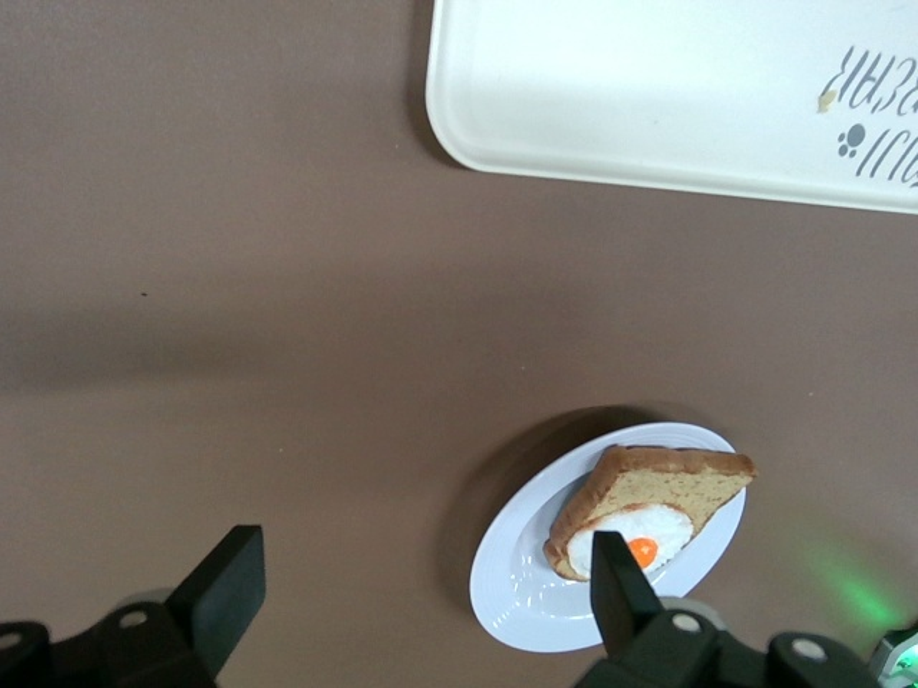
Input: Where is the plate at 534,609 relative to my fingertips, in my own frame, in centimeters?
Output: right: 6.3, then down: 15.6, then forward: 24.2
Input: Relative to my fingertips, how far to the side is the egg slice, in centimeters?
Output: right: 14.3
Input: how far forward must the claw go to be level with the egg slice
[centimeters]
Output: 21.4
